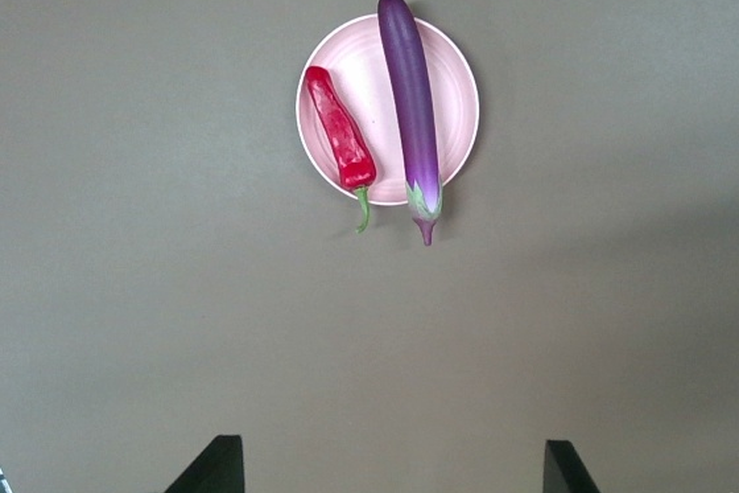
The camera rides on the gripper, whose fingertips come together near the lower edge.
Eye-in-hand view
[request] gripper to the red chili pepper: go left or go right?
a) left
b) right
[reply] a
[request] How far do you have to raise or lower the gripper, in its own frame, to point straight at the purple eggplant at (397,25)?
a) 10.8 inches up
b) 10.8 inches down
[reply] a
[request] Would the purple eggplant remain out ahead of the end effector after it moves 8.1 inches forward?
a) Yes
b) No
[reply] a
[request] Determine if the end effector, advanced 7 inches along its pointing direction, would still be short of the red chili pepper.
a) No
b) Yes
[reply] b
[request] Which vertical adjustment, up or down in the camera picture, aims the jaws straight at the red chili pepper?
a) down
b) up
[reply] b
